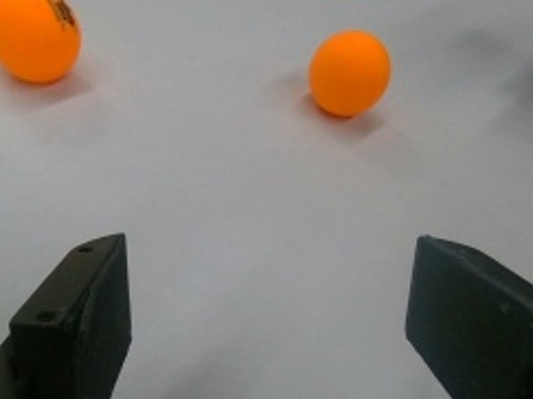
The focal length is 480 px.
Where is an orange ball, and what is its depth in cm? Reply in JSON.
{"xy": [352, 66], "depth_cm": 22.5}
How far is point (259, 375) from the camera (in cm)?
15.4
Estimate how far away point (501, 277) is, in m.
0.080
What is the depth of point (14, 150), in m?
0.196
